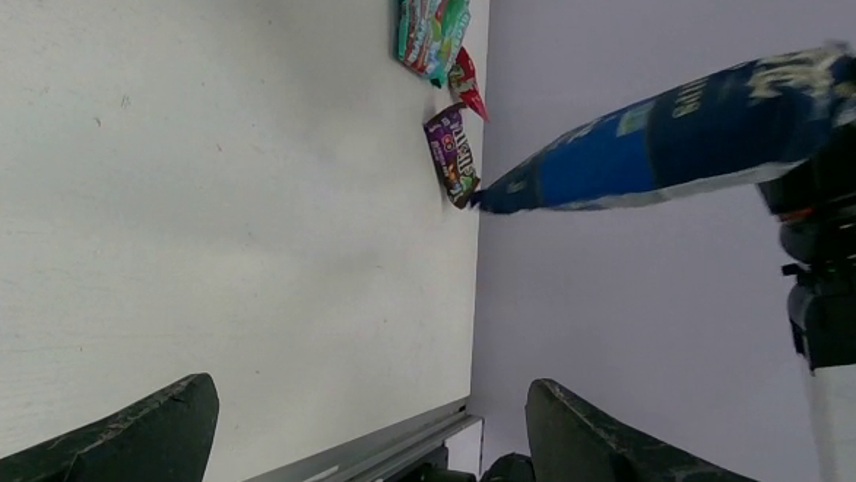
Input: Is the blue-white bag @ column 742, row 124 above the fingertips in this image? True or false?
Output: True.
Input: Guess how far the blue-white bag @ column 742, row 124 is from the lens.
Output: Close to 25.2 cm.
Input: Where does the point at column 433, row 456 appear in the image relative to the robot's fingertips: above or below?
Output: The point at column 433, row 456 appears below the robot's fingertips in the image.
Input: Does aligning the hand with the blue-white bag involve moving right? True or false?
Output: true
